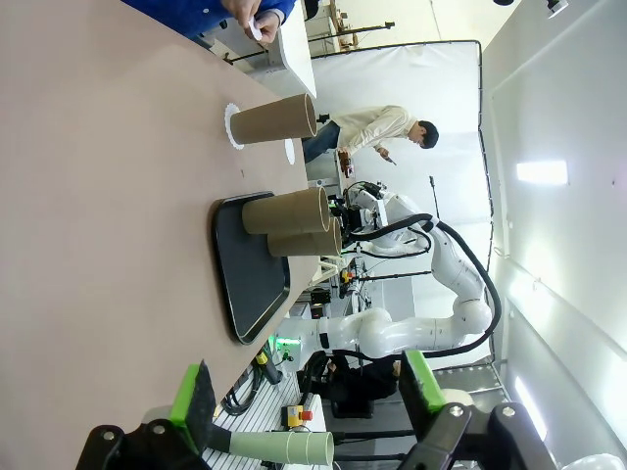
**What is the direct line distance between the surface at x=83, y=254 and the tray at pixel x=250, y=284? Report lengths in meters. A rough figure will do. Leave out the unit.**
0.4

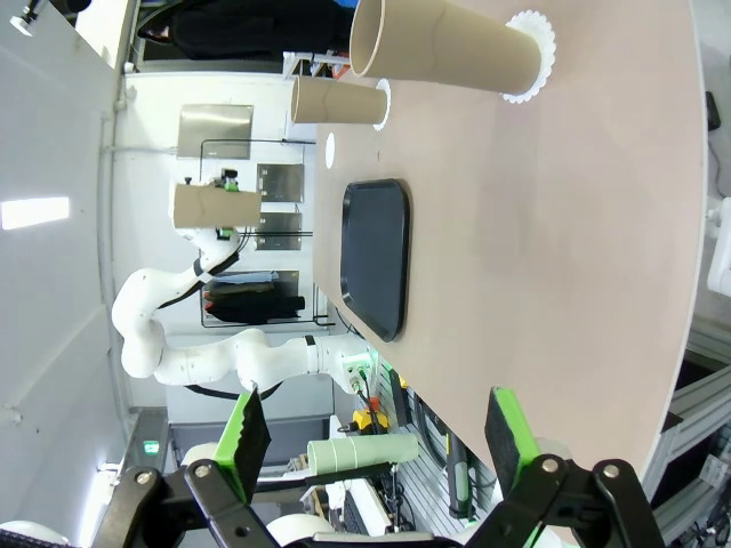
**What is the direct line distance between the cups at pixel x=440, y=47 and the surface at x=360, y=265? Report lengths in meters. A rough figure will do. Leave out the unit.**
0.6

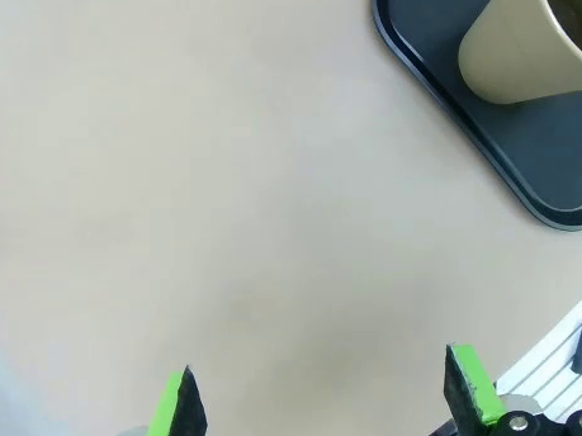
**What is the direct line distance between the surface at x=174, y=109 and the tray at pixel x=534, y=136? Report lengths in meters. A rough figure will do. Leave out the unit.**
0.3

